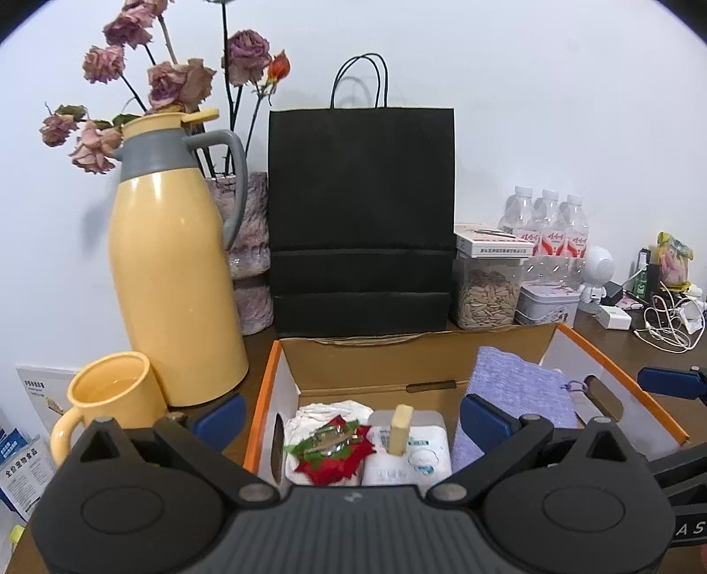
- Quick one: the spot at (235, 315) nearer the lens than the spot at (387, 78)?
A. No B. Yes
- B. Yes
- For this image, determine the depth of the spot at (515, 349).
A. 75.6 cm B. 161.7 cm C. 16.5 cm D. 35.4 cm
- D. 35.4 cm
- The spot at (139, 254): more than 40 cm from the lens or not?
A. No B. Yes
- A. No
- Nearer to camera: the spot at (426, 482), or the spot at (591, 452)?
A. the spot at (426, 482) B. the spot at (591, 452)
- B. the spot at (591, 452)
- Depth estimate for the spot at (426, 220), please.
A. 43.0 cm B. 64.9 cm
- A. 43.0 cm
